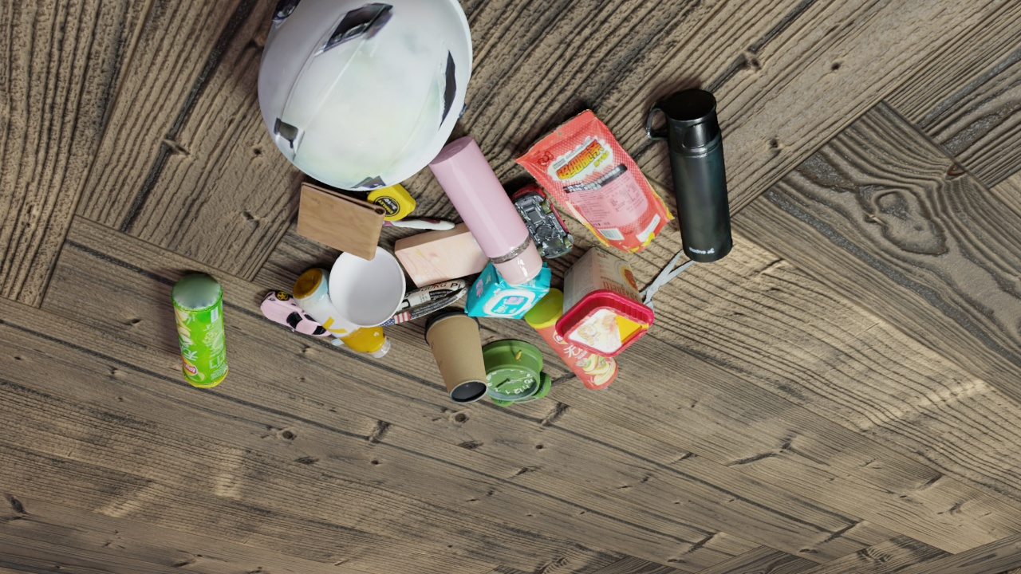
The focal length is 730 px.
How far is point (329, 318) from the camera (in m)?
1.096
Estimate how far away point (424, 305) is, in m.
1.083
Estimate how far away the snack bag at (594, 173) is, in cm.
94.4
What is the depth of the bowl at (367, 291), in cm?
106.8
